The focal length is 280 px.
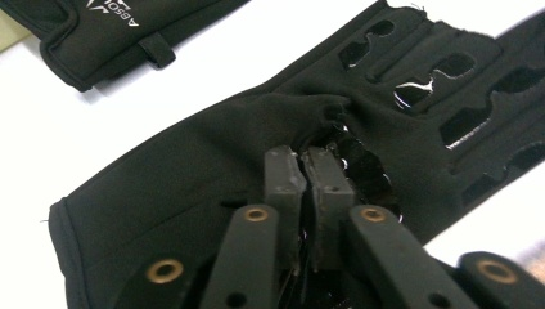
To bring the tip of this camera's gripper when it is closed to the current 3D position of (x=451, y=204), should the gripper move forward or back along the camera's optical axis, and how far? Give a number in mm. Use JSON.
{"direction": "back", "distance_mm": 19}

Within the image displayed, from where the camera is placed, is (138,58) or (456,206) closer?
(456,206)

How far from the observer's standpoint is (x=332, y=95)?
0.390 feet

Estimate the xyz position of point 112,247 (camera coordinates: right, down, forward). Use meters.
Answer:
(-0.054, 0.032, 0.094)

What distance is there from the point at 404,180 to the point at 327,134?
0.110 ft

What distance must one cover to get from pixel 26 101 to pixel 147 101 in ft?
0.23

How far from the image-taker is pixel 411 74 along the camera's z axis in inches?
4.74

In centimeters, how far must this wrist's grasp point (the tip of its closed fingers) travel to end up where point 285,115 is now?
2.3

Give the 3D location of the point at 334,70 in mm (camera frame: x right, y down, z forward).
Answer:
(30, -39, 131)

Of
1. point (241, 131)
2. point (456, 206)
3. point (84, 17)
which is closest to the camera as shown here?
point (456, 206)

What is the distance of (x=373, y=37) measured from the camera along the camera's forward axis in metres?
0.14

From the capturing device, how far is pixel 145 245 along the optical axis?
0.310ft

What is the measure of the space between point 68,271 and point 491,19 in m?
0.22

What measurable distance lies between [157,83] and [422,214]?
0.14m

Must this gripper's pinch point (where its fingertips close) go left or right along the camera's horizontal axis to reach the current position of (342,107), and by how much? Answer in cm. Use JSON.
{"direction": "right", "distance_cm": 2.0}

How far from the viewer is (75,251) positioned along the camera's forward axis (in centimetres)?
9.4

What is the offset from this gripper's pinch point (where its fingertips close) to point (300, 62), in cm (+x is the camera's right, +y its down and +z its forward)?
(0.5, -5.1, 2.5)

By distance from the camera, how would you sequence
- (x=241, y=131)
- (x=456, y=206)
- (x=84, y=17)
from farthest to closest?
(x=84, y=17) > (x=241, y=131) > (x=456, y=206)

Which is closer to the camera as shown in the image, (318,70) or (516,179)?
(516,179)

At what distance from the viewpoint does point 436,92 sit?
11.3 centimetres

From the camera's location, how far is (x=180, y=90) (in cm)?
14.7

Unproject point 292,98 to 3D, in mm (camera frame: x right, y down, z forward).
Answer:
(9, -24, 120)

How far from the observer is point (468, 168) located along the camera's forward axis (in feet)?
0.32

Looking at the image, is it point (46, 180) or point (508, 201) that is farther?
point (46, 180)

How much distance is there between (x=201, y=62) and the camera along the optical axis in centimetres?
15.4

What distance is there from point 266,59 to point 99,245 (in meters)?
0.11

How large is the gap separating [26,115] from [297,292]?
0.17 m
